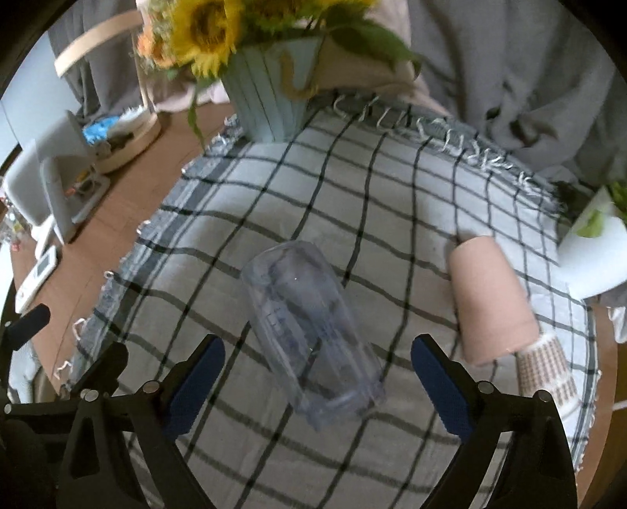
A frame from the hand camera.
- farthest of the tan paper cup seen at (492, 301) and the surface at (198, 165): surface at (198, 165)
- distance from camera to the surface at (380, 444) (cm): 15.5
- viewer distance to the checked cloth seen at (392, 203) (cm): 26.9
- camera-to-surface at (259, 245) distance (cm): 23.4
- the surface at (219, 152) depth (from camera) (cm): 30.9
